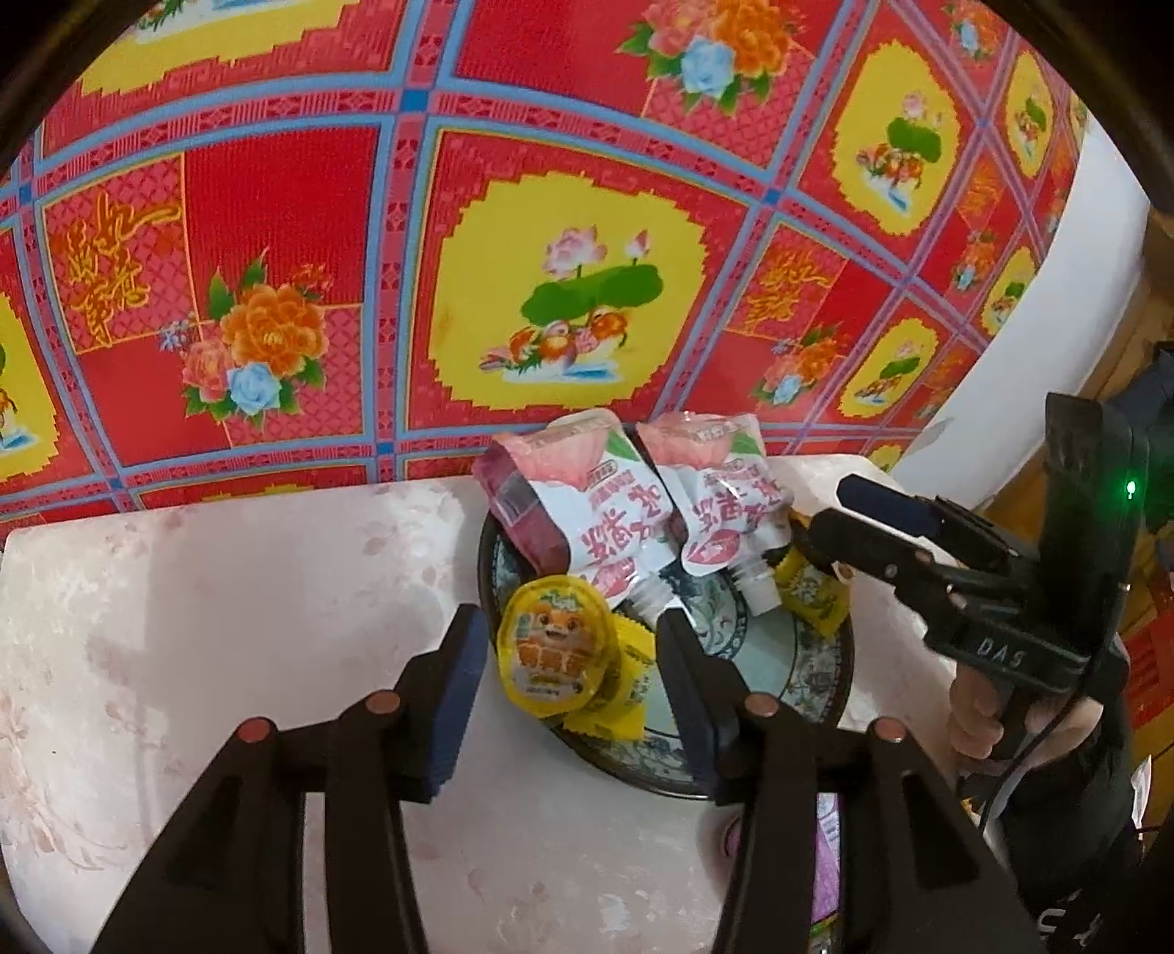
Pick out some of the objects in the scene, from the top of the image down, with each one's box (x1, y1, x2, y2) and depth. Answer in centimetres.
pink jelly pouch: [473, 409, 676, 608]; 15.0 cm
pink jelly pouch: [637, 412, 793, 576]; 19.1 cm
round patterned plate: [478, 515, 853, 798]; 17.7 cm
yellow snack packet: [775, 547, 850, 639]; 18.1 cm
yellow snack packet: [496, 576, 617, 718]; 13.2 cm
yellow snack packet: [562, 614, 655, 741]; 12.8 cm

